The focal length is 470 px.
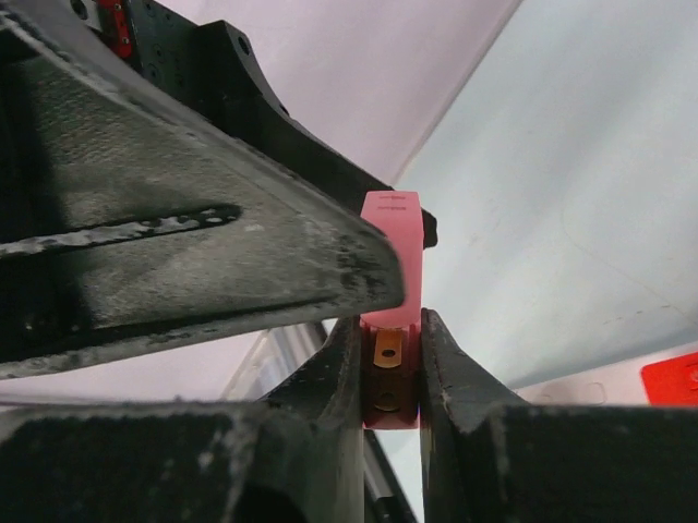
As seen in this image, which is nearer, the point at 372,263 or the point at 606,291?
the point at 372,263

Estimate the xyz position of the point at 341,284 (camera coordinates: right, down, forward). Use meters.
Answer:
(-0.001, 0.005, 0.097)

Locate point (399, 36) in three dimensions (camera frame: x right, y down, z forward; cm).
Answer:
(6.6, -29.0, 59.9)

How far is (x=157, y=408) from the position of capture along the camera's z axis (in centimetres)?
3.7

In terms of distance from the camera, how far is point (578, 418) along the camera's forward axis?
0.106 feet

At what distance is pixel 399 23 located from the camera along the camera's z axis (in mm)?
590

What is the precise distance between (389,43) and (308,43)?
10.8cm

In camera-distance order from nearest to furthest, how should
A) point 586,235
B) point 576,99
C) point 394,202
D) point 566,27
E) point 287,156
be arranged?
point 394,202
point 287,156
point 586,235
point 576,99
point 566,27

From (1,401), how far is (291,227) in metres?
0.818

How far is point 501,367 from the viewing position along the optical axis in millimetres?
429

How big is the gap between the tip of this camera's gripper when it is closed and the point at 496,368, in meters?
0.323

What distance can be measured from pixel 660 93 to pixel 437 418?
436mm

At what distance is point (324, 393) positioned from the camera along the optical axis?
0.269 feet

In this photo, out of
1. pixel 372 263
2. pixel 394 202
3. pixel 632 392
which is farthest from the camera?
pixel 632 392

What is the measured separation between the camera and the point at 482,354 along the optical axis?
0.450 metres

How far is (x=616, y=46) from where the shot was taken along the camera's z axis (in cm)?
42.4

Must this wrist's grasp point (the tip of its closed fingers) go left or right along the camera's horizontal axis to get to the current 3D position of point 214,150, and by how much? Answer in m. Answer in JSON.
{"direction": "left", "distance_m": 0.041}

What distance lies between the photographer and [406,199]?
127 mm

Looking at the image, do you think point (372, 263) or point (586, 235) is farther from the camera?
point (586, 235)

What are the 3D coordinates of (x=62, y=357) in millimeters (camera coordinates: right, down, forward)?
(-56, 19, 98)

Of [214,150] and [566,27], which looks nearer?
[214,150]

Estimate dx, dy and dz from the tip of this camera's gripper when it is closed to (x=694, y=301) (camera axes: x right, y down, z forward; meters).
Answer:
(0.237, 0.011, 0.167)

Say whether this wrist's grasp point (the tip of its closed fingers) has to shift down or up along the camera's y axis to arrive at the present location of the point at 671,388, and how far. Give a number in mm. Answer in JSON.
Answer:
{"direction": "down", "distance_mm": 52}

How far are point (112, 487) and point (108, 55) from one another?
0.090m

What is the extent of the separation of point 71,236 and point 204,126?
0.119 feet

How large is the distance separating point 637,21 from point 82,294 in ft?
1.662

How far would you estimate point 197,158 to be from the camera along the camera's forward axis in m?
0.097
